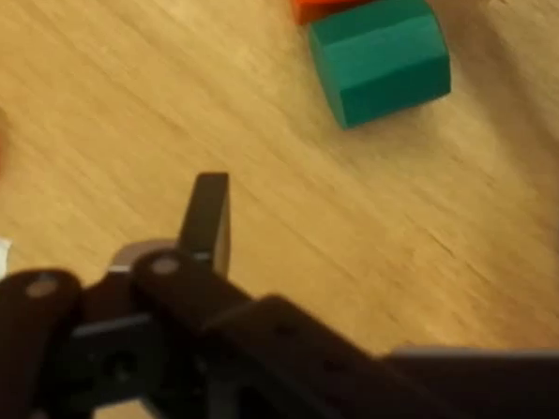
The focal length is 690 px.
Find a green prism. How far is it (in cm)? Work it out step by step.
Position in the image: (380, 58)
Edges: (363, 5), (399, 110)
Size in pixels = √((399 − 363)² + (110 − 5)²) = 111 px
Physical size ≈ 3.7 cm
Depth = focal length × physical size / size in pixels = 690 × 3.7 / 111 = 23.0 cm
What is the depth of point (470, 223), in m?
0.25
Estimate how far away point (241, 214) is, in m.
0.25
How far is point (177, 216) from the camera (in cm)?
24.9
